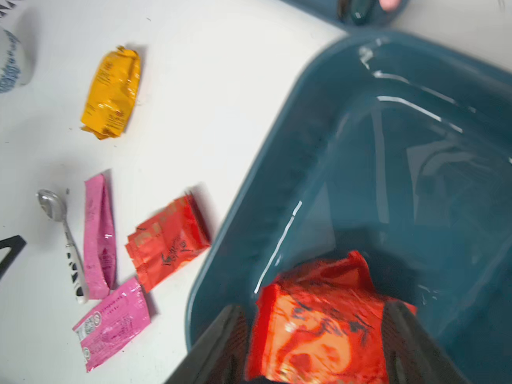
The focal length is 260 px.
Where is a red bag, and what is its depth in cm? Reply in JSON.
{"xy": [169, 239], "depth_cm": 26.4}
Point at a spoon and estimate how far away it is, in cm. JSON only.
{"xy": [52, 204], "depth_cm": 38.9}
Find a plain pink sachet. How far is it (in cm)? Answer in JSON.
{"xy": [99, 218], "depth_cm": 32.7}
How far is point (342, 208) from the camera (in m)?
0.20
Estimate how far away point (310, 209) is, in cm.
20.8
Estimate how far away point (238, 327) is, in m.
0.09
